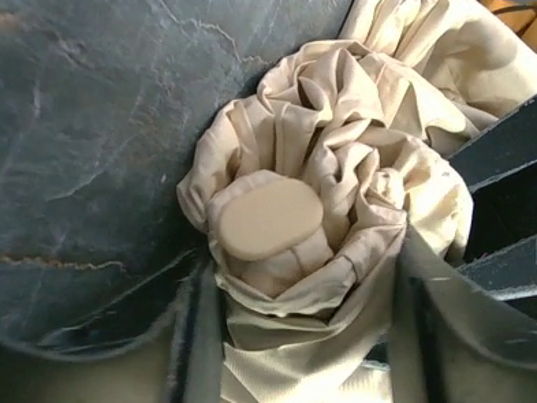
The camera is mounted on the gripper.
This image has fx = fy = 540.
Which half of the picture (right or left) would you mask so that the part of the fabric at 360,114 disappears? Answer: right
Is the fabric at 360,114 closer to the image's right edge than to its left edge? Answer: yes
